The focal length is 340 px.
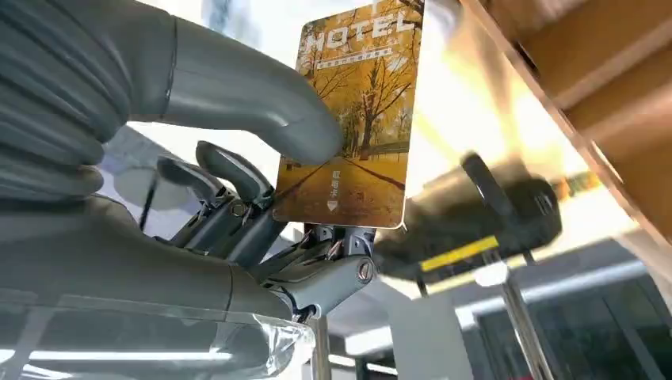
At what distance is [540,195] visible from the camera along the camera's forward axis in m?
0.289

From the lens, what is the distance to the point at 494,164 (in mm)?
317

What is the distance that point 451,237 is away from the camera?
1.049 feet

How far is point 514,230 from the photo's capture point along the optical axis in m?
0.295

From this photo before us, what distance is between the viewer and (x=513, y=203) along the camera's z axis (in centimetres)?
28.9

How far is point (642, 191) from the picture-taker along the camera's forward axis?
19.8cm

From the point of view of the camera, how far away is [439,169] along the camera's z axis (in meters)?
0.317

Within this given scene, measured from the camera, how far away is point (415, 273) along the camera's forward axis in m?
0.352
